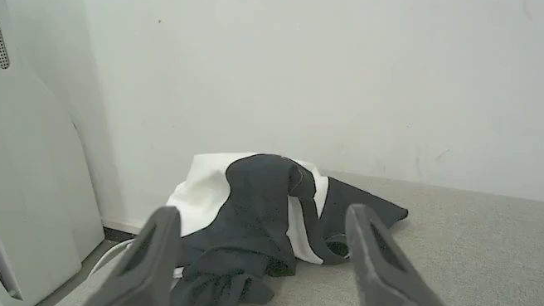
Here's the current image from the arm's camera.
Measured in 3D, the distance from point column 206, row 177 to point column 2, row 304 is 26.7 in.
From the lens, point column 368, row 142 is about 29.1 in away.
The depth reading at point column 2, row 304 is 31.2 in.
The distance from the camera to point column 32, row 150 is 33.1 in.
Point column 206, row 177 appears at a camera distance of 15.3 in.
